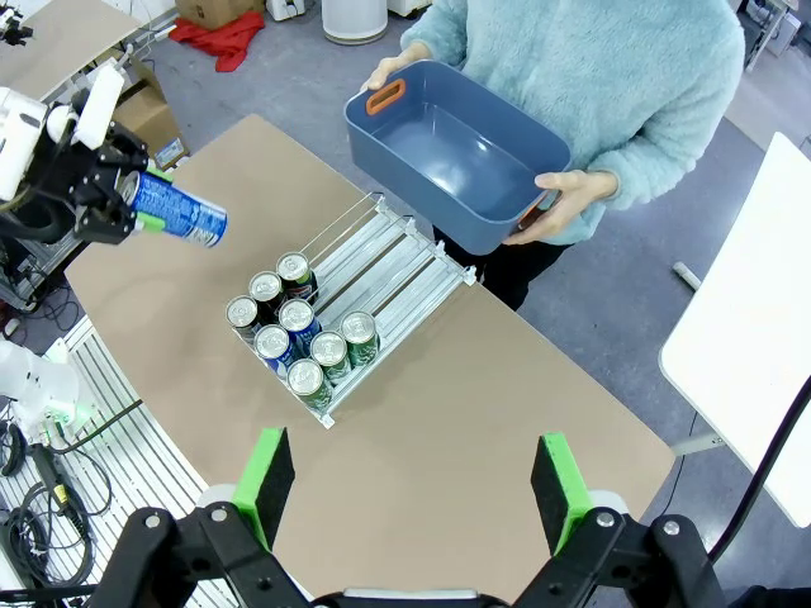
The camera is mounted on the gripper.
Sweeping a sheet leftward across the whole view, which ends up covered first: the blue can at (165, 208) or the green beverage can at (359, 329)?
the green beverage can
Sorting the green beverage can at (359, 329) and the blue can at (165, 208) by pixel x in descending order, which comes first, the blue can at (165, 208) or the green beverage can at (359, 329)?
the green beverage can
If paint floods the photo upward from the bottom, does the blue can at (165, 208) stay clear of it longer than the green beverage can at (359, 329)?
yes
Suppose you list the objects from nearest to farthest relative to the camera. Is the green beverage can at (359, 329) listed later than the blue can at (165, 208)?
yes
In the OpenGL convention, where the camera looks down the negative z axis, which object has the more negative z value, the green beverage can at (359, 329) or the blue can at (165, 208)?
the green beverage can
